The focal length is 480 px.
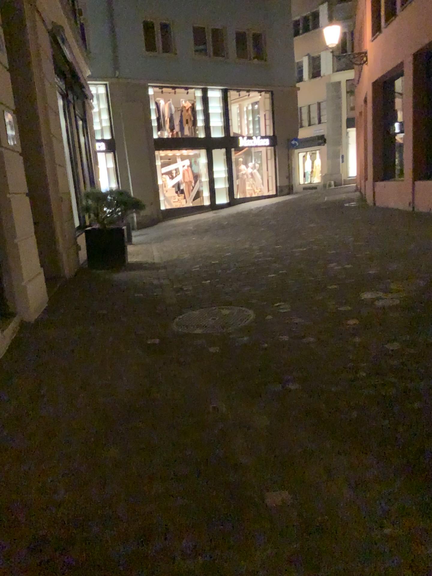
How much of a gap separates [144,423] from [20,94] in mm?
3288

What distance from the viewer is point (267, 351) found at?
3143mm

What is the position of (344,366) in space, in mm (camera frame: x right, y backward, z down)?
(745, -2754, 491)

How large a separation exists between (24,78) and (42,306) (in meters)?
2.06

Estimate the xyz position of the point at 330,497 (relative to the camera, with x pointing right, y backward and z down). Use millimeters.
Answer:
(426, -1758, 794)

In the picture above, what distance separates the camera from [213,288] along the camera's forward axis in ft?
16.0

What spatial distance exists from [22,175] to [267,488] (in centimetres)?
348

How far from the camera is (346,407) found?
231 centimetres

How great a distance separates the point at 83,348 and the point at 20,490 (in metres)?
1.55

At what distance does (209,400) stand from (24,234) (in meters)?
2.49

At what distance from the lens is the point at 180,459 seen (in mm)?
2076

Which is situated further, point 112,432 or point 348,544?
point 112,432

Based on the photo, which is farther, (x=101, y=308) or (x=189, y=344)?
(x=101, y=308)

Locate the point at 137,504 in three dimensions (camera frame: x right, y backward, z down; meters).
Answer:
(-0.29, -1.81, 0.84)

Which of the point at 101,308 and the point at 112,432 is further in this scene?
the point at 101,308

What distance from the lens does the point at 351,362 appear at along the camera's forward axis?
9.18ft

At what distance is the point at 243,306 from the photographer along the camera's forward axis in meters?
4.18

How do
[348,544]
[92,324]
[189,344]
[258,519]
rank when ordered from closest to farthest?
[348,544], [258,519], [189,344], [92,324]

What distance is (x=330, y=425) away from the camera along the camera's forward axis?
218cm

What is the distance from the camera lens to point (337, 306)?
3.79 meters

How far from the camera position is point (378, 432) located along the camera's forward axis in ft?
6.85

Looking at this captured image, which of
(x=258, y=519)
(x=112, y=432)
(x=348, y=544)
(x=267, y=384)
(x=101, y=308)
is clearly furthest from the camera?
(x=101, y=308)

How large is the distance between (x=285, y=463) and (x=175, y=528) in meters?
0.54
